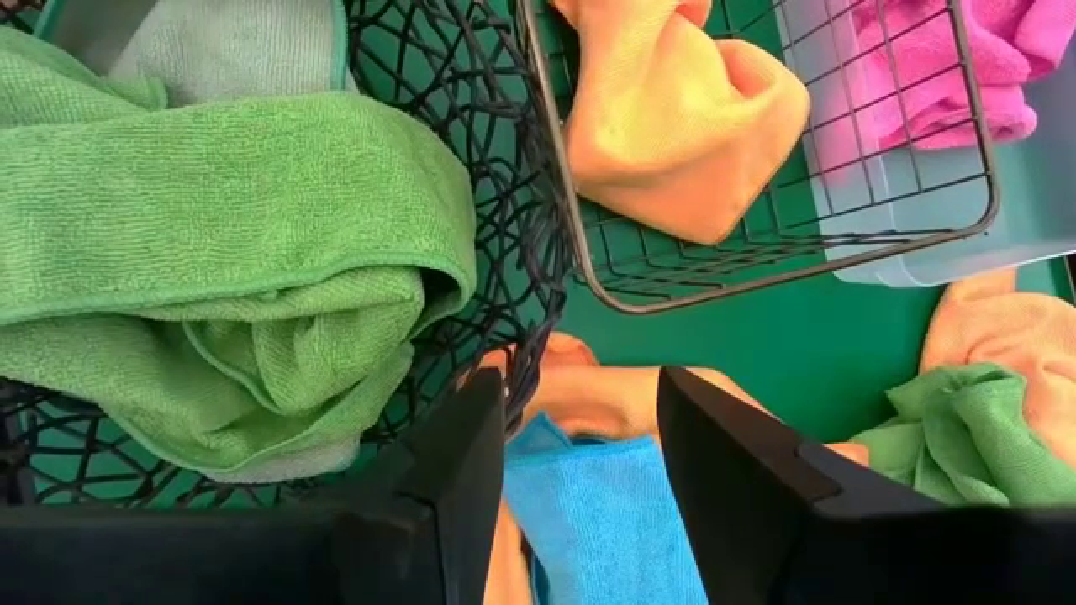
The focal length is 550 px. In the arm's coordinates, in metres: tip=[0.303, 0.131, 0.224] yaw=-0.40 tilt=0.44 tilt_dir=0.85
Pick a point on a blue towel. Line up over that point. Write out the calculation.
Blue towel: pixel (587, 515)
Spot straight below the gripper: (498, 350)
Offset right in the picture ≈ 0.043 m
Offset up in the picture ≈ -0.085 m
Picture right, in the arm's axes = (cos(yaw), sin(yaw)) = (cos(-0.40), sin(-0.40)) = (0.921, -0.389)
Picture up, in the arm's axes = (-sin(yaw), cos(yaw)) = (0.389, 0.921)
Move = offset right × picture right + offset up × picture up = 0.043 × (0.921, -0.389) + (-0.085) × (0.389, 0.921) = (0.007, -0.095) m
New position = tip + move = (0.303, 0.131) + (0.007, -0.095) = (0.310, 0.036) m
Distance to move = √(0.007² + (-0.095)²) = 0.095 m
Already lined up (within 0.02 m)? 0.095 ≥ 0.02, so no
